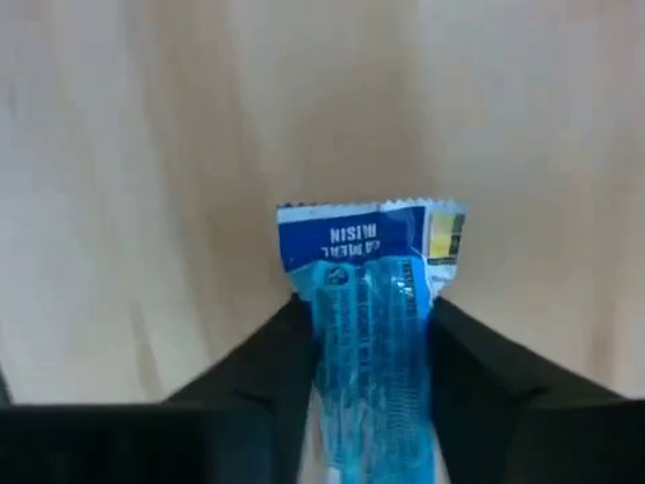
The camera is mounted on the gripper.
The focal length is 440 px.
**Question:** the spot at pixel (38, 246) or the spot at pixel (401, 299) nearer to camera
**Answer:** The spot at pixel (401, 299)

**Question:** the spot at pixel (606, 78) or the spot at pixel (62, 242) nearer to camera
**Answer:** The spot at pixel (606, 78)

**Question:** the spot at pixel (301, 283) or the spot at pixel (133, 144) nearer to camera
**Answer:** The spot at pixel (301, 283)

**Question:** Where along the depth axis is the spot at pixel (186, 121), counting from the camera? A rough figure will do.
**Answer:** 11 cm

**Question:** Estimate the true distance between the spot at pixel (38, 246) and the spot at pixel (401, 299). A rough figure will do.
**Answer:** 10 cm

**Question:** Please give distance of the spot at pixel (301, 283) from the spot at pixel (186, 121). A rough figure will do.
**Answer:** 5 cm

